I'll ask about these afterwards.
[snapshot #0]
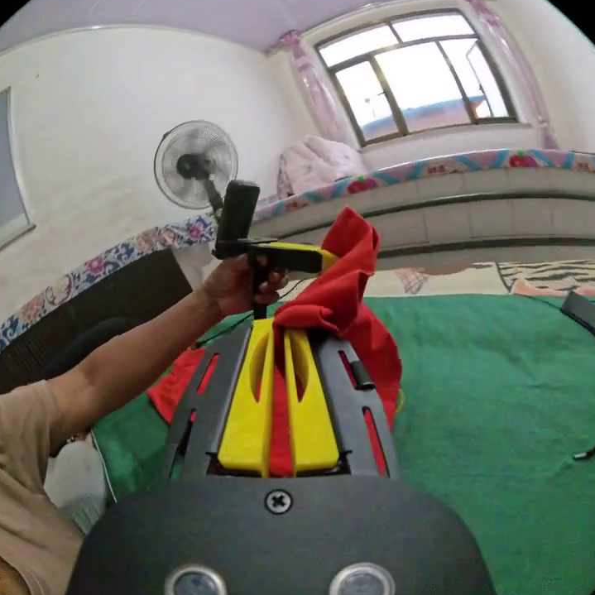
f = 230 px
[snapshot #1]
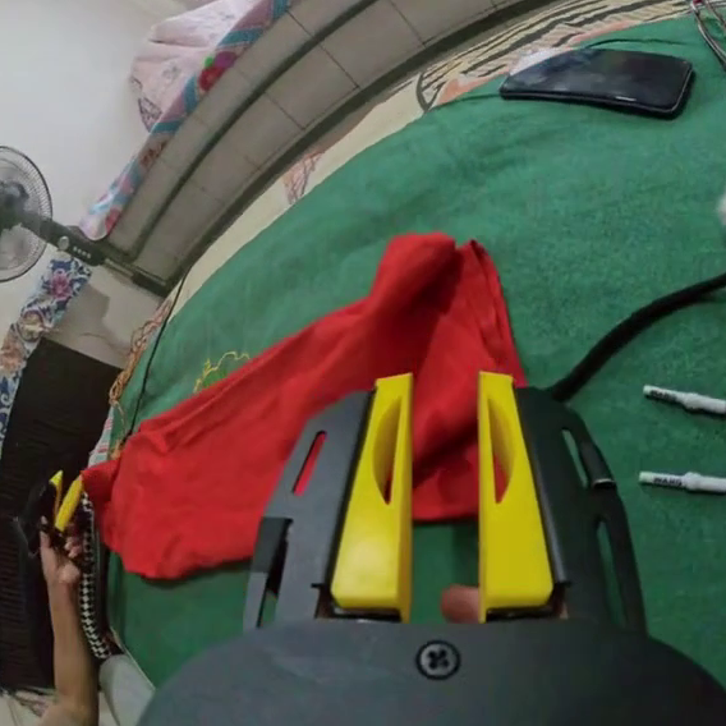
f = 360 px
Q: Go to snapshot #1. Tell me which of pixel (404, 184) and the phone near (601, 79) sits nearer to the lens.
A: It looks like the phone near (601, 79) is nearer.
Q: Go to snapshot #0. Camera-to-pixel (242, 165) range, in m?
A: 2.29 m, roughly.
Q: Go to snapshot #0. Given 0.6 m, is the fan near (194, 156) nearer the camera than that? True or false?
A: false
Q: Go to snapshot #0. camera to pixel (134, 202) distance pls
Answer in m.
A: The depth is 1.34 m.
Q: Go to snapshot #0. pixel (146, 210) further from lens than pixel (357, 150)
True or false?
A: false
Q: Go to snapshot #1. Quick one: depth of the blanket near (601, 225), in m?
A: The blanket near (601, 225) sits about 0.20 m away.
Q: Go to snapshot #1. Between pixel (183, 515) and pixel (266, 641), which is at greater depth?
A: My answer is pixel (183, 515).
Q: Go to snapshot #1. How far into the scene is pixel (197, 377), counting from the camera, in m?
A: That's 0.65 m.
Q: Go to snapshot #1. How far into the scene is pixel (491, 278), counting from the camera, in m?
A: Looks like 0.24 m.
